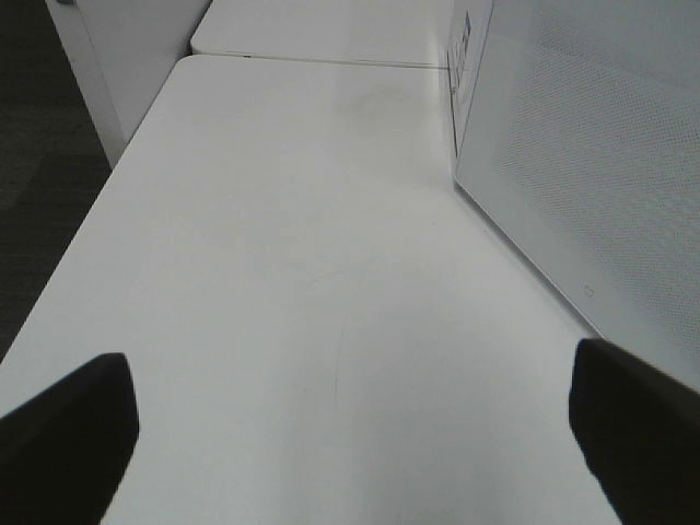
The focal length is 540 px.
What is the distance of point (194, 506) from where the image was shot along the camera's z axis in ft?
1.092

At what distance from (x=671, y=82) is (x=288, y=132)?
1.276ft

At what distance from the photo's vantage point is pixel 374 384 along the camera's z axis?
39.1 cm

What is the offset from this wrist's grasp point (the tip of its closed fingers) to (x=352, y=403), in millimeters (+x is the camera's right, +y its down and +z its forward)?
(3, 84, 261)

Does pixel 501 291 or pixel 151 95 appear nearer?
pixel 501 291

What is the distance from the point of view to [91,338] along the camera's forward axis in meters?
0.414

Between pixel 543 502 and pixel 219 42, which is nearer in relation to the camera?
pixel 543 502

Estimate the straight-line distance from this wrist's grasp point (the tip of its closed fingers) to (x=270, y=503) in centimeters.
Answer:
25.5

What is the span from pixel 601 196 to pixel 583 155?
3.0 cm

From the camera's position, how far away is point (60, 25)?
48.3 centimetres

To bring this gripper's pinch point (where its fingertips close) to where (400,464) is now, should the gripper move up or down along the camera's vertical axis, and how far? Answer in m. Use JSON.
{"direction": "down", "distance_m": 0.115}

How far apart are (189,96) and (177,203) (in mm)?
186

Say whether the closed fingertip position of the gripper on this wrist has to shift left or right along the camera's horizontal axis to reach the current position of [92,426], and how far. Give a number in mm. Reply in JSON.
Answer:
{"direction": "left", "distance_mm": 48}

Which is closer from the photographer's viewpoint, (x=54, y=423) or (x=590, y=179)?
(x=54, y=423)

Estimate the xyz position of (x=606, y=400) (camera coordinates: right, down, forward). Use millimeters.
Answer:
(50, 32, 106)

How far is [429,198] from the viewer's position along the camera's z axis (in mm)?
531

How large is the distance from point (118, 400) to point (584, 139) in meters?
0.343

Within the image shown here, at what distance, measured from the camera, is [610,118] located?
13.50 inches

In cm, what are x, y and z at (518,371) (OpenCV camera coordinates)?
(12.7, 9.8, 40.2)

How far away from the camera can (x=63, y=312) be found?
0.430 m

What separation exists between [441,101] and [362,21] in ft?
0.727

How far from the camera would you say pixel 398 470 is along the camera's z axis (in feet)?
1.147

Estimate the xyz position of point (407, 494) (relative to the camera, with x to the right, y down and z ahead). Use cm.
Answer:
(3.7, 16.0, 33.9)

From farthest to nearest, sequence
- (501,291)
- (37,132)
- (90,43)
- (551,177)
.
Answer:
(37,132) > (90,43) > (501,291) > (551,177)

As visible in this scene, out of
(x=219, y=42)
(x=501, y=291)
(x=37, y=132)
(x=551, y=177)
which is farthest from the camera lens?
(x=37, y=132)

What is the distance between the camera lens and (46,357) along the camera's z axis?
0.402 meters

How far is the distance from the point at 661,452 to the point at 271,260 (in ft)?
1.310
